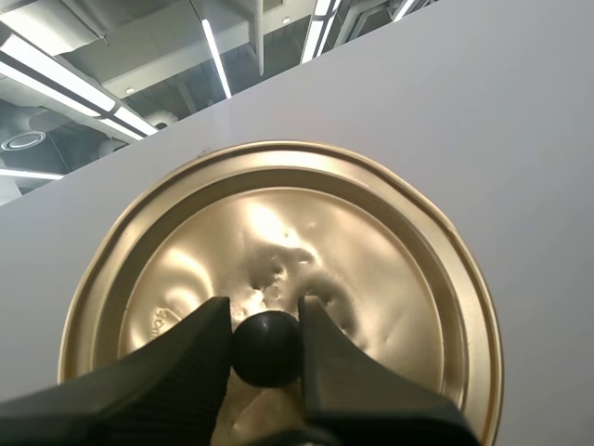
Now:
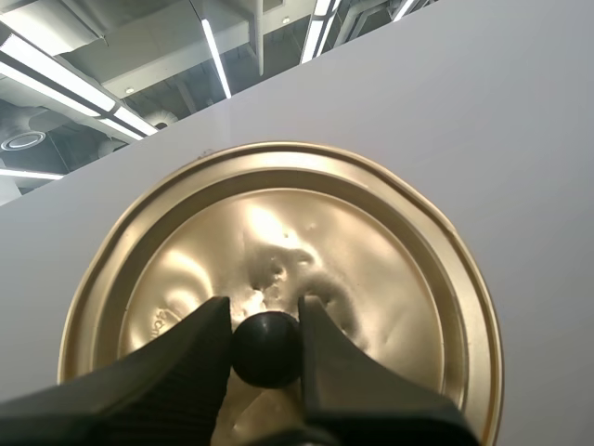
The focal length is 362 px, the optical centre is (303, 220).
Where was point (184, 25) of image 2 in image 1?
[184, 25]
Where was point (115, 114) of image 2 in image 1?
[115, 114]
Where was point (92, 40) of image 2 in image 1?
[92, 40]
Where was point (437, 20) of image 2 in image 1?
[438, 20]
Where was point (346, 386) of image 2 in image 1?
on the gripper
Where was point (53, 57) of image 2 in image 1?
[53, 57]
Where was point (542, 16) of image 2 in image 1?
[544, 15]
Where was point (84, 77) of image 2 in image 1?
[85, 77]
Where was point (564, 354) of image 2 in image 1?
[567, 355]
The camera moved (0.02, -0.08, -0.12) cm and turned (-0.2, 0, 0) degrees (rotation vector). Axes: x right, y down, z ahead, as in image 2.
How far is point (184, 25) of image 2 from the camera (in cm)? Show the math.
In image 1: (184, 25)
Lens distortion: small
Corrected for the turn = (184, 25) rotated by (0.2, 0, 0) degrees = (184, 23)
Shift in y = 23 - 25 = -2 px, too small to triangulate
Depth by eye ≈ 41.2 cm
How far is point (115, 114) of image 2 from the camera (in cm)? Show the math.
In image 1: (115, 114)
Lens distortion: small
Corrected for the turn = (115, 114) rotated by (0.2, 0, 0) degrees = (115, 113)
Shift in y = 113 - 114 = -1 px, too small to triangulate
Depth by eye ≈ 41.1 cm
